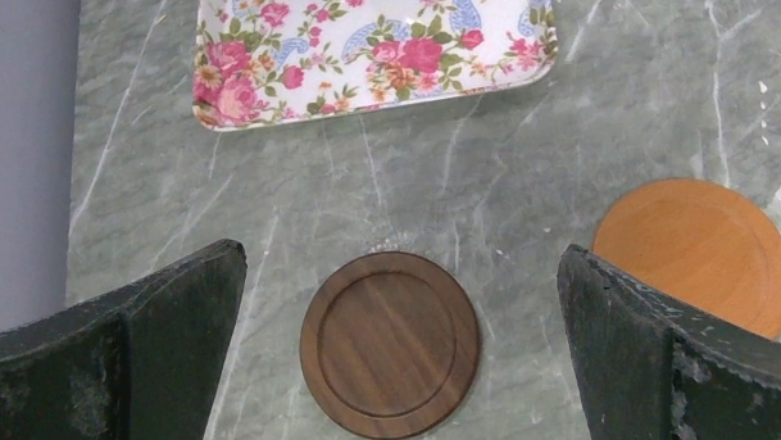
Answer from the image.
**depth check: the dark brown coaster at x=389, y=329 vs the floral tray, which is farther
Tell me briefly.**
I'd go with the floral tray.

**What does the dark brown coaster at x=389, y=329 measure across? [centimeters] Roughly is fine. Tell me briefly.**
Just about 9 centimeters.

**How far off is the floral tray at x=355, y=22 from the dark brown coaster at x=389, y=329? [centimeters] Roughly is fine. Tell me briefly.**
About 19 centimeters apart.

